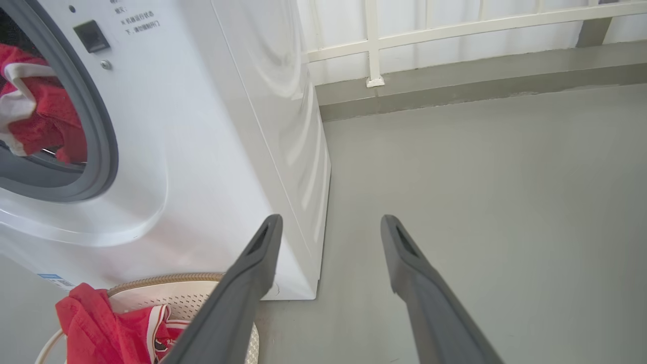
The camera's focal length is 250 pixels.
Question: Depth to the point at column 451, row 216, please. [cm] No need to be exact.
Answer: About 58 cm

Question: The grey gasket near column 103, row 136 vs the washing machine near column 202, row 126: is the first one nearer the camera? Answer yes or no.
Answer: No

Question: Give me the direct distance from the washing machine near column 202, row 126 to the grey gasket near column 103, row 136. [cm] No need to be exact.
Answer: About 13 cm

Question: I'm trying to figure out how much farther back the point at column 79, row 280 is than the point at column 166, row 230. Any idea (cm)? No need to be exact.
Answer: About 15 cm

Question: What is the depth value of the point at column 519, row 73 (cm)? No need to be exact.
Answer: About 88 cm

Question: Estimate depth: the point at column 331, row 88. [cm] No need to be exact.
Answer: About 114 cm

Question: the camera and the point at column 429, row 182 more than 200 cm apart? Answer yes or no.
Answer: No

